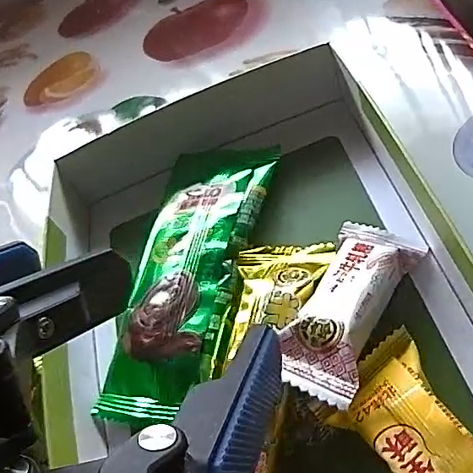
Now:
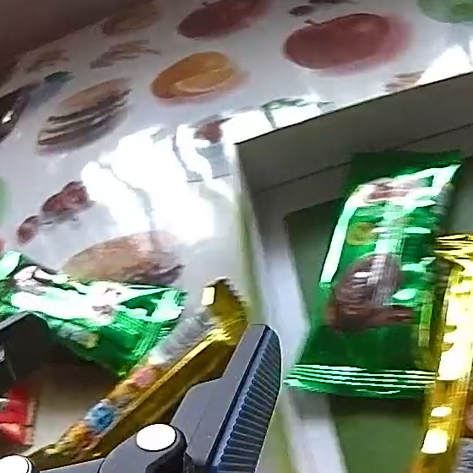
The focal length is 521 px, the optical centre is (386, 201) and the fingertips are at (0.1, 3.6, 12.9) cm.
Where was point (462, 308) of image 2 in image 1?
[240, 339]
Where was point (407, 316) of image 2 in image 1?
[196, 345]
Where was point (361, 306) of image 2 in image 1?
[155, 333]
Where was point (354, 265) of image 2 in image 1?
[154, 286]
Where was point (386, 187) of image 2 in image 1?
[197, 195]
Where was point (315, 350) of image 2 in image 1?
[117, 379]
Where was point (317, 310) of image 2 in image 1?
[121, 336]
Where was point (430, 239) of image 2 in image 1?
[230, 254]
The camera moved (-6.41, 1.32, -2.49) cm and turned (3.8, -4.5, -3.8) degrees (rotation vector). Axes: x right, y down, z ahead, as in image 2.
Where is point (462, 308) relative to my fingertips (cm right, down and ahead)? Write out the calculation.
In image 1: (240, 339)
Lens distortion: significant, but it mostly cancels in the depth
Without the rotation = (240, 339) rotated by (-3.8, 4.5, 3.8) degrees = (271, 365)
Shift in x = 271 - 462 = -191 px
Pixels from centre = 271 - 386 = -115 px
Depth = (focal length * move right - pixels from centre * move ahead) / shift = (521 * (-6.41) - (-115) * (-2.49)) / (-191) = (-3339.61 - 286.35) / (-191) = -3625.96 / (-191) = 19.0 cm
Right of the camera = (x - centre x) * depth / focal length = (462 - 386) * 19.0 / 521 = 2.8 cm
Down from the camera = (y - centre y) * depth / focal length = (308 - 201) * 19.0 / 521 = 3.9 cm
From the fingertips = (right, down, depth) - fingertips = (2.8, 3.9, 19.0) - (0.1, 3.6, 12.9) = (2.7, 0.3, 6.1) cm
Between the fingers? no
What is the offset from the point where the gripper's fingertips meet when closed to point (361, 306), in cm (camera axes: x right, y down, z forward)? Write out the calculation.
In image 1: (155, 333)
Lens distortion: too large to triangulate
Depth ≈ 20.0 cm
Right of the camera = (x - centre x) * depth / focal length = (361 - 386) * 20.0 / 521 = -1.0 cm
Down from the camera = (y - centre y) * depth / focal length = (306 - 201) * 20.0 / 521 = 4.0 cm
From the fingertips = (right, down, depth) - fingertips = (-1.0, 4.0, 20.0) - (0.1, 3.6, 12.9) = (-1.1, 0.4, 7.1) cm
Between the fingers? no
